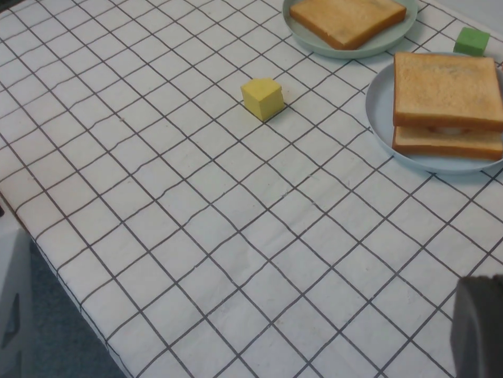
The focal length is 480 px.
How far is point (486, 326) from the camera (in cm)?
8.9
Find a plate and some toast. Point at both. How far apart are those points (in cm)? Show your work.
Plate: at (389, 36), depth ≈ 65.4 cm
Toast: at (345, 20), depth ≈ 65.0 cm
Offset in the image plane ≈ 6.5 cm
Depth offset = 65.4 − 65.0 = 0.4 cm
Straight-line distance = √(offset in the image plane² + depth offset²) = √(6.5² + 0.4²) = 6.5 cm
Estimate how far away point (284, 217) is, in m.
0.506
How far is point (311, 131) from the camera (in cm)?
57.1
